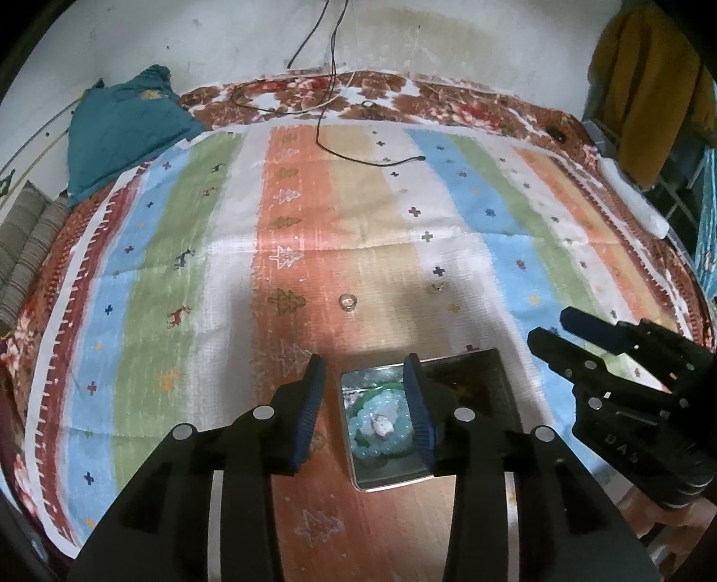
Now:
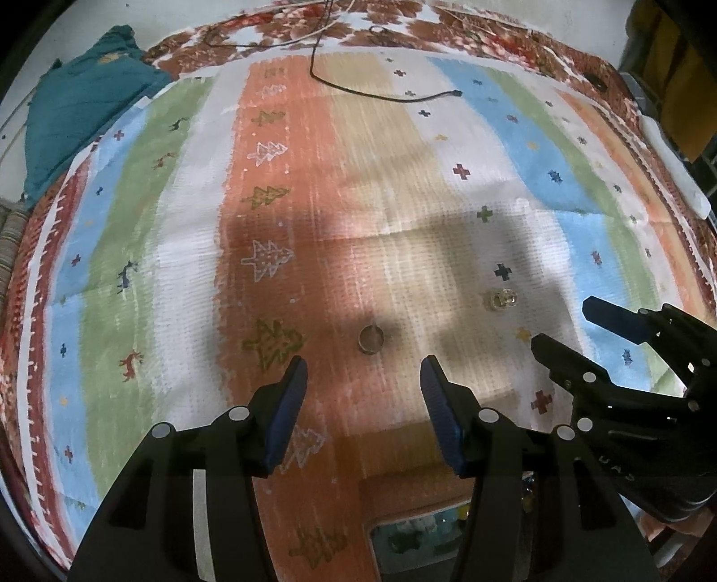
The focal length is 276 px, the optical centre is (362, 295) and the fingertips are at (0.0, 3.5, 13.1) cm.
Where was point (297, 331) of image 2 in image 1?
[303, 296]
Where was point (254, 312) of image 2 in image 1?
[276, 284]
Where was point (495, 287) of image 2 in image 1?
[433, 279]
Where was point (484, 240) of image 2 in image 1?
[426, 252]
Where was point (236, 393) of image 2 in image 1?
[261, 325]
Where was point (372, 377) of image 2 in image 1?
[348, 323]
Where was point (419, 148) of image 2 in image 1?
[387, 197]
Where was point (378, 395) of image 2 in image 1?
[351, 333]
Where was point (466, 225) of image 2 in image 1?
[414, 243]
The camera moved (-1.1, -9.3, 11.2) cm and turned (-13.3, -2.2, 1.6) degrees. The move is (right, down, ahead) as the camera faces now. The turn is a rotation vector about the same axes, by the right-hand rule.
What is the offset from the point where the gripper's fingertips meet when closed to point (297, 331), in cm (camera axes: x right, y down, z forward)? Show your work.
In image 1: (303, 296)
Lens distortion: small
Without the rotation = (303, 296) rotated by (13.3, 2.2, -1.6) degrees = (312, 233)
Disparity in y = 233 − 331 = -98 px
Pixels from centre = 233 − 295 = -62 px
Depth = (focal length × move down − pixels from centre × move ahead) ÷ disparity = (276 × (-9.3) − (-62) × 11.2) ÷ (-98) = (-2566.8 − (-694.4)) ÷ (-98) = -1872.4 ÷ (-98) = 19.1 cm
Right of the camera = (x − centre x) × depth ÷ focal length = (297 − 362) × 19.1 ÷ 276 = -4.5 cm
Down from the camera = (y − centre y) × depth ÷ focal length = (331 − 295) × 19.1 ÷ 276 = 2.5 cm
From the fingertips = (right, down, depth) − fingertips = (-4.5, 2.5, 19.1) − (0.0, 3.5, 13.1) = (-4.5, -1.0, 6.0) cm
Would closing now pinch that exact spot? no
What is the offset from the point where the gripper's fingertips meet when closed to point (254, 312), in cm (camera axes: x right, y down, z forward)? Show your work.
In image 1: (276, 284)
Lens distortion: small
Without the rotation = (276, 284) rotated by (13.3, 2.2, -1.6) degrees = (283, 221)
Disparity in y = 221 − 312 = -91 px
Pixels from centre = 221 − 295 = -74 px
Depth = (focal length × move down − pixels from centre × move ahead) ÷ disparity = (276 × (-9.3) − (-74) × 11.2) ÷ (-91) = (-2566.8 − (-828.8)) ÷ (-91) = -1738 ÷ (-91) = 19.1 cm
Right of the camera ≈ -8.0 cm
Down from the camera ≈ 1.2 cm
From the fingertips = (right, down, depth) − fingertips = (-8.0, 1.2, 19.1) − (0.0, 3.5, 13.1) = (-8.0, -2.3, 6.0) cm
Would closing now pinch that exact spot? no
